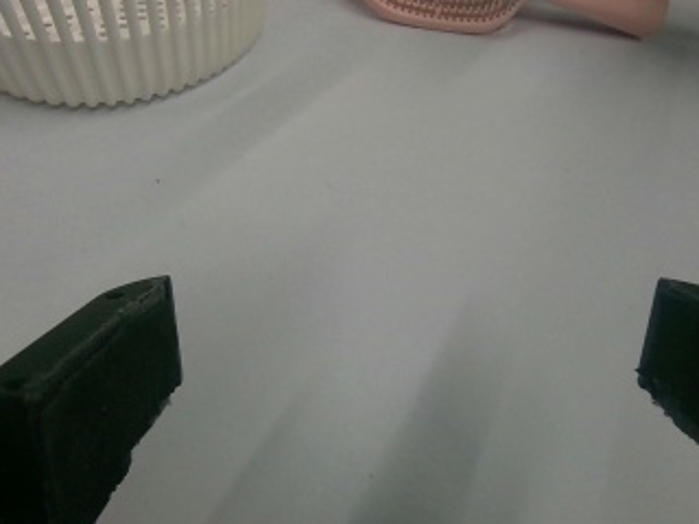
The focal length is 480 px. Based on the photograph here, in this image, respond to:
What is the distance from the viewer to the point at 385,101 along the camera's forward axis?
0.789 ft

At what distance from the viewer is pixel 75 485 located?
0.207 feet

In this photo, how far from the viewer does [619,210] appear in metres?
0.22

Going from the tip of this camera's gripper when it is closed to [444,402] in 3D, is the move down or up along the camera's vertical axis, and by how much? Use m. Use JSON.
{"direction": "down", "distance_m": 0.037}

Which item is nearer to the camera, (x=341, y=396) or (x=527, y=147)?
(x=341, y=396)

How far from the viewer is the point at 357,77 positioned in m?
0.25

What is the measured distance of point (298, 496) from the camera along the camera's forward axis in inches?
4.94

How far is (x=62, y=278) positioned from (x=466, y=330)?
0.14 m

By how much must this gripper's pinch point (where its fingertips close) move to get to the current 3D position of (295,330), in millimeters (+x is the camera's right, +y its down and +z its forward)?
(-31, 15, 42)

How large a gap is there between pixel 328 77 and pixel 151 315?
0.20m

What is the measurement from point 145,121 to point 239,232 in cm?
7.4

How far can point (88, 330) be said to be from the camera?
0.07 meters

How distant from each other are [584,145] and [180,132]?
200 mm

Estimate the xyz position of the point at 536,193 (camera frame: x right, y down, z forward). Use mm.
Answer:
(86, -32, 215)

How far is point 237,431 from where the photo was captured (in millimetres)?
134

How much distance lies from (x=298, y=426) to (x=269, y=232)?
0.07 metres

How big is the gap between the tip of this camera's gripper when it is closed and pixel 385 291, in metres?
0.06

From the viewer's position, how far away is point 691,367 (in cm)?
7.3

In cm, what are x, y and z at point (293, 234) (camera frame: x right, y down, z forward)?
(-2.1, -1.0, 17.9)

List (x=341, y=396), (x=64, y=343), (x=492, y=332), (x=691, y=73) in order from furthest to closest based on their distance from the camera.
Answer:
(x=691, y=73) > (x=492, y=332) > (x=341, y=396) > (x=64, y=343)

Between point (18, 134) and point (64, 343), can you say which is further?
point (18, 134)

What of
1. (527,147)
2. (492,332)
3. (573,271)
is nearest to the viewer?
(492,332)

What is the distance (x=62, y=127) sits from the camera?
19.6cm

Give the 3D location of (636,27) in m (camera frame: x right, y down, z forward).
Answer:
(0.202, -0.165, 0.324)

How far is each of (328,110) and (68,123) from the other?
111 millimetres

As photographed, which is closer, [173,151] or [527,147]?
[173,151]

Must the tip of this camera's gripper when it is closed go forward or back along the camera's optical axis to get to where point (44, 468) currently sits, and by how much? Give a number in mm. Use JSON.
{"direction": "back", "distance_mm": 55}
